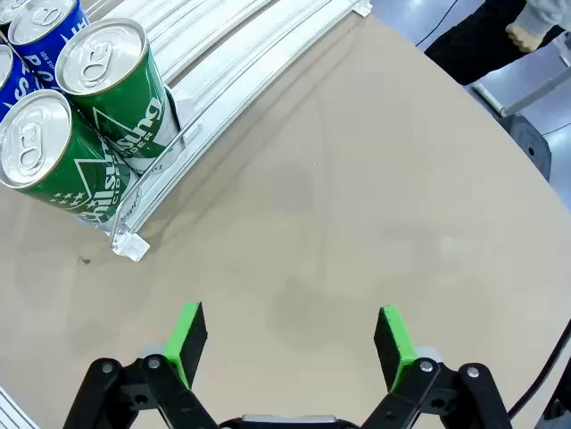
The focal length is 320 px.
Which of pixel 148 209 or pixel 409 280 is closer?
pixel 148 209

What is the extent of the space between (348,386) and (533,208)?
0.316 m

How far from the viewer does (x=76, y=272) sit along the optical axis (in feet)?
0.783

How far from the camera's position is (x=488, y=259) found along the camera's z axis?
298 millimetres

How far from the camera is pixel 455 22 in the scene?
1523mm

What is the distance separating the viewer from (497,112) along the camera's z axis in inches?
57.11

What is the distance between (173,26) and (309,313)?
315 mm

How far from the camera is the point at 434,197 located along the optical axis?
297mm

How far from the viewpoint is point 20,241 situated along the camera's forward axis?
0.232 metres

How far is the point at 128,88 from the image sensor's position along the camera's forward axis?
13.5cm

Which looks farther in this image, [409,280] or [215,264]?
[409,280]

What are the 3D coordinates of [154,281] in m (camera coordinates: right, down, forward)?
(-0.107, 0.049, 0.249)

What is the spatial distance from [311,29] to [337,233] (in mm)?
220

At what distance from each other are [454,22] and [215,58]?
6.553 ft

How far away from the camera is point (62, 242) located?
0.788 feet

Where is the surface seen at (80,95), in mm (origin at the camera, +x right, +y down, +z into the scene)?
(-96, -60, 122)

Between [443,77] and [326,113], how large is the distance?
0.171 metres

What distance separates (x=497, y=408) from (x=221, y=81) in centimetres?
30.6

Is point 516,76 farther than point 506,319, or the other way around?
point 516,76

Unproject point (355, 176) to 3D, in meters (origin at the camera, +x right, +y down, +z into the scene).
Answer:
(0.065, -0.042, 0.287)

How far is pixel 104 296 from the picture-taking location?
0.788ft

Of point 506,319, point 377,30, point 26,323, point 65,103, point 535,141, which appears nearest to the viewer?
point 65,103

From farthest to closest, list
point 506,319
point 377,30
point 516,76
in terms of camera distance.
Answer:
1. point 516,76
2. point 377,30
3. point 506,319
